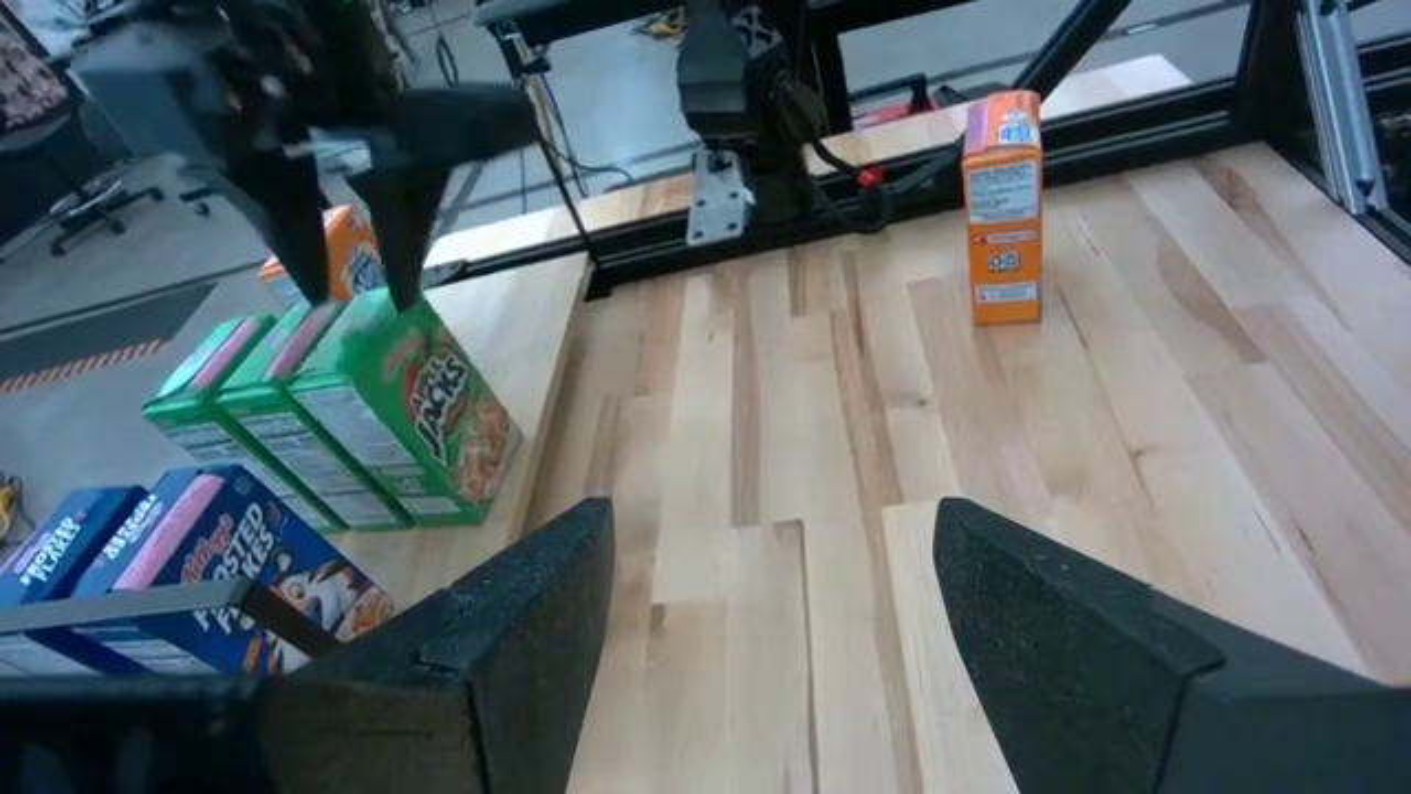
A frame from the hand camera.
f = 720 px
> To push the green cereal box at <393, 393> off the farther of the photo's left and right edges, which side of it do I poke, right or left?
Left.
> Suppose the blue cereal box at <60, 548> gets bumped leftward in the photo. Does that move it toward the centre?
No.
